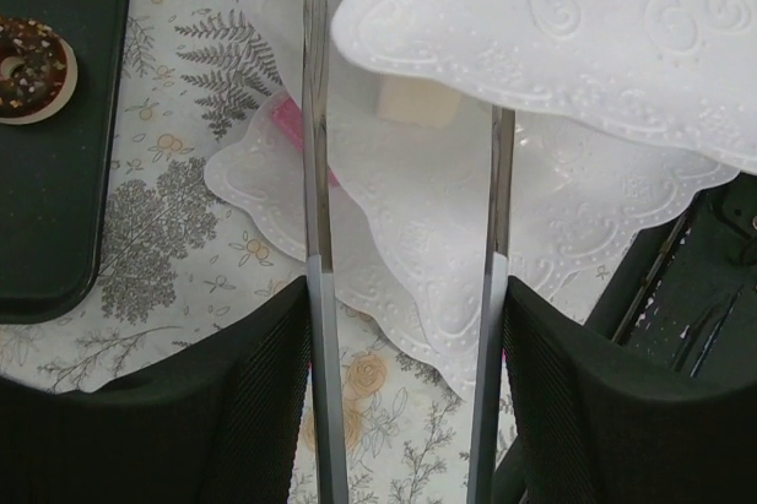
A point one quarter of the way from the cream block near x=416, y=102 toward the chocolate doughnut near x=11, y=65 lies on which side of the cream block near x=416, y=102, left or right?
left
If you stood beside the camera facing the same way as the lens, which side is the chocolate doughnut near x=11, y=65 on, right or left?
left
